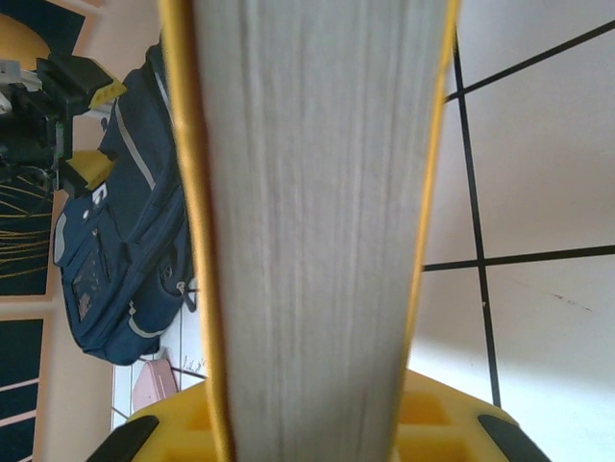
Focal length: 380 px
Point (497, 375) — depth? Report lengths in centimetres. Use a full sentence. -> Point (497, 375) is at a depth of 19.5 centimetres.
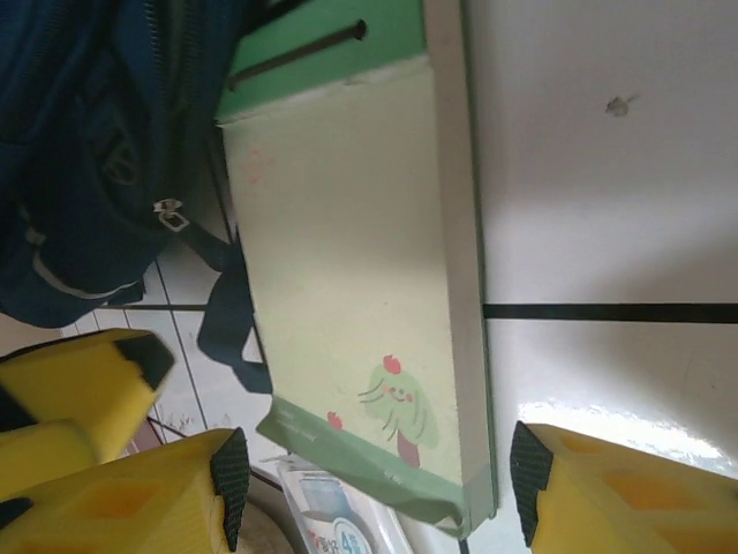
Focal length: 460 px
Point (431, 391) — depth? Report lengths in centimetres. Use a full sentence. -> Point (431, 391) is at a depth of 12.4 centimetres.
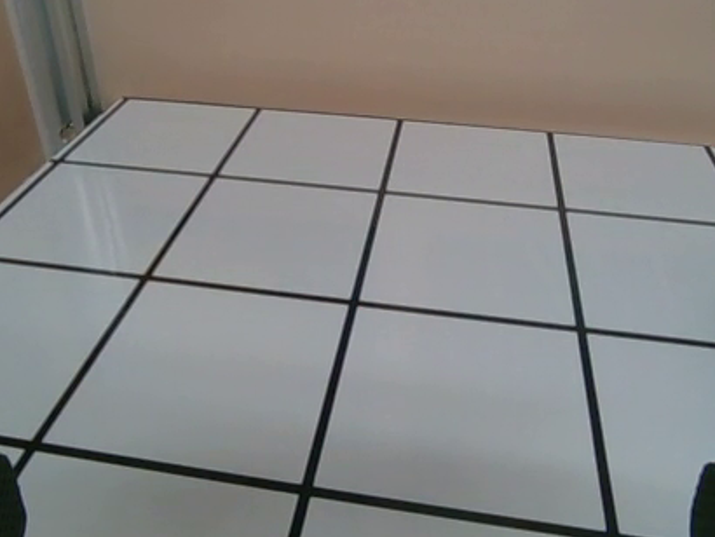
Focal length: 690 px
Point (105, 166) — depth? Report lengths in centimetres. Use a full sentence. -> Point (105, 166) is at a depth of 41.2 centimetres.
